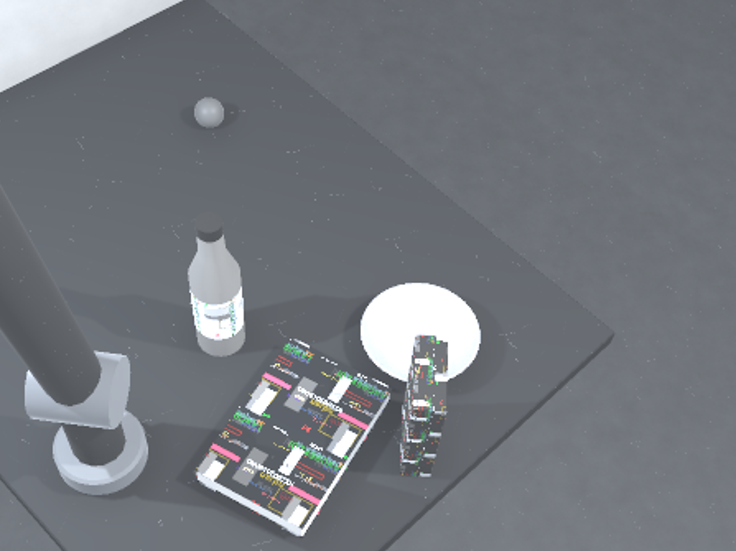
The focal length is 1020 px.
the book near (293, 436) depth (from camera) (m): 1.20
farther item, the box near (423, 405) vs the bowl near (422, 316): bowl
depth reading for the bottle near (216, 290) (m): 1.18
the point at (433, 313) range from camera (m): 1.35
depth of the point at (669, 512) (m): 2.11
